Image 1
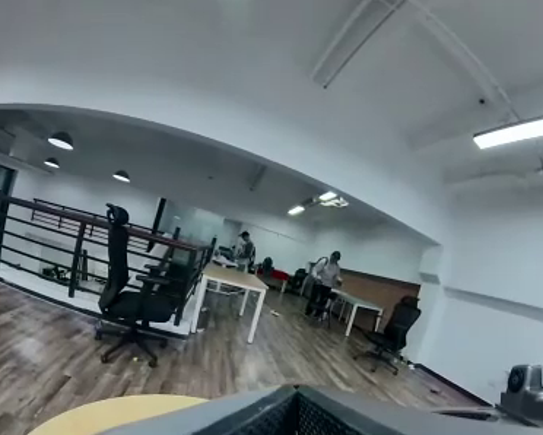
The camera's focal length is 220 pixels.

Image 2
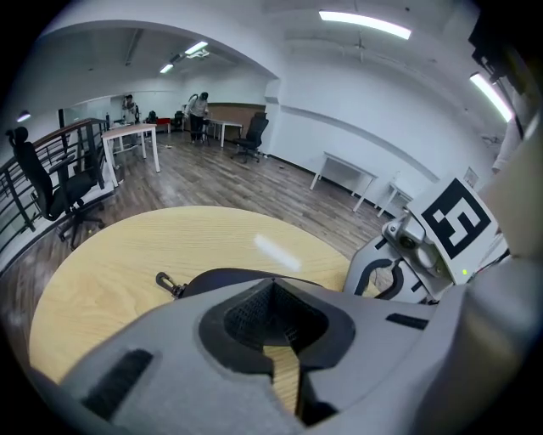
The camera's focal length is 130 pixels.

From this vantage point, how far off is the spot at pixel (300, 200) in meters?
1.97 metres

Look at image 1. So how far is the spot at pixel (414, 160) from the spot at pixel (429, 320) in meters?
2.65 metres

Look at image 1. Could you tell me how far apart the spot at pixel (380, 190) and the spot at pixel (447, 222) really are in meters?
1.63 metres

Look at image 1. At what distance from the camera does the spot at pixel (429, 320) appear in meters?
2.81 metres

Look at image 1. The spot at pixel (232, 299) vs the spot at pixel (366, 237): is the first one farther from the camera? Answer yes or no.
no

